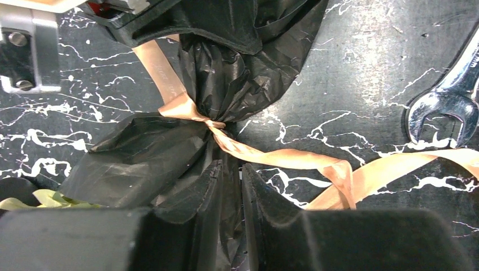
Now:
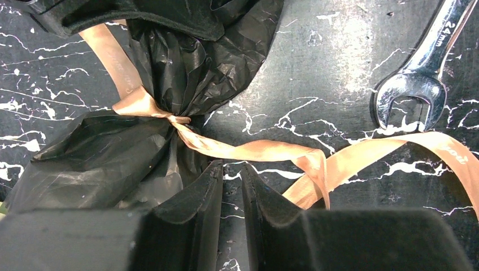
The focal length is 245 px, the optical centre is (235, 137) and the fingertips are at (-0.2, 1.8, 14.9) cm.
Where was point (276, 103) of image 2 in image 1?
[310, 115]
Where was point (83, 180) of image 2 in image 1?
[131, 172]
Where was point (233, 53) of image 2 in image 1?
[269, 66]
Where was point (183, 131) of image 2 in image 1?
[218, 134]
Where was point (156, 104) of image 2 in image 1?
[197, 108]
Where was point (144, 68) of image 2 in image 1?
[189, 75]
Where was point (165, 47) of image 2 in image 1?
[209, 58]
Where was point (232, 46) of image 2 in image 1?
[268, 60]
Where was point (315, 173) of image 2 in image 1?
[341, 182]
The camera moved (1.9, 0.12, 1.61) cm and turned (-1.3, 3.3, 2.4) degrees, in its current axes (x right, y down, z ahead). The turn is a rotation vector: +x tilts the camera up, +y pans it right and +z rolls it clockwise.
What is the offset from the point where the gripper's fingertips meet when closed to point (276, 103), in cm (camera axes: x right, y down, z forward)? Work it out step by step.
Match in image 1: (310, 115)
Lens distortion: small
Corrected for the turn = (310, 115) rotated by (1.3, -3.3, -2.4) degrees = (294, 107)
Parallax in x = 294 - 276 = 18 px
Pixels from centre = 294 - 235 = 59 px
Depth = (focal length · move right - pixels from centre · move ahead) / parallax = (245 · 1.9 - 59 · 1.61) / 18 = (465.5 - 94.99) / 18 = 370.51 / 18 = 20.6 cm
Right of the camera = (x - centre x) · depth / focal length = (276 - 235) · 20.6 / 245 = 3.4 cm
Down from the camera = (y - centre y) · depth / focal length = (103 - 137) · 20.6 / 245 = -2.9 cm
Offset = (right, down, depth) - fingertips = (3.4, -2.9, 20.6) - (-0.2, 1.8, 14.9) = (3.6, -4.7, 5.7) cm
Between the fingers? no
